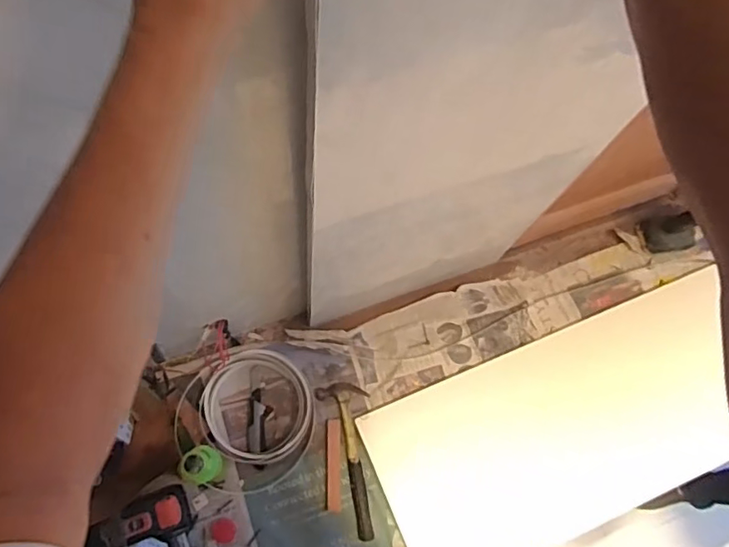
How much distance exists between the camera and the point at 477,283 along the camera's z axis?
116.4 cm

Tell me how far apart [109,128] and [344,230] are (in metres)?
0.888

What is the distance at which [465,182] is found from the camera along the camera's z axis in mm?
1166

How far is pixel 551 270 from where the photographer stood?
3.972 feet

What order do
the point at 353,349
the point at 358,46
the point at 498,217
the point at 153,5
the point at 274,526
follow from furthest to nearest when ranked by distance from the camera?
1. the point at 498,217
2. the point at 353,349
3. the point at 274,526
4. the point at 358,46
5. the point at 153,5

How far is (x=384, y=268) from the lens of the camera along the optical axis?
120.4 cm

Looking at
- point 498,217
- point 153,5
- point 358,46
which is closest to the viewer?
point 153,5

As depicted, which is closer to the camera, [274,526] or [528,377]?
[274,526]

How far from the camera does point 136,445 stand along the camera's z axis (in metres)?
0.978

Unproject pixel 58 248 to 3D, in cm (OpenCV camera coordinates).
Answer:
(-13.9, -1.1, 23.5)

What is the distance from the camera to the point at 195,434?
3.263 feet

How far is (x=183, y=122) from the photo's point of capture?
0.779ft

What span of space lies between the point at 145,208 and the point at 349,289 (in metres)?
0.936

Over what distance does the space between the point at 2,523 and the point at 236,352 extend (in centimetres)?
84.5

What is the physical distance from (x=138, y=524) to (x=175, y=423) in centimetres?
22.4

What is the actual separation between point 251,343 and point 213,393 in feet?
0.406

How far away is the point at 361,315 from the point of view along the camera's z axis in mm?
1100

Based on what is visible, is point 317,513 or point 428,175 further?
point 428,175

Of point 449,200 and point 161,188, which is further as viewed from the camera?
point 449,200

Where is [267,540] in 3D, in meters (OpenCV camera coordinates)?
(-0.174, 0.477, 0.969)

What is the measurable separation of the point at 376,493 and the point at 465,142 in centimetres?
69.8

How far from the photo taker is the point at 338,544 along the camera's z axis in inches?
38.53

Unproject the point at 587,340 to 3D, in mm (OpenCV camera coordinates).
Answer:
(427, 128, 1090)
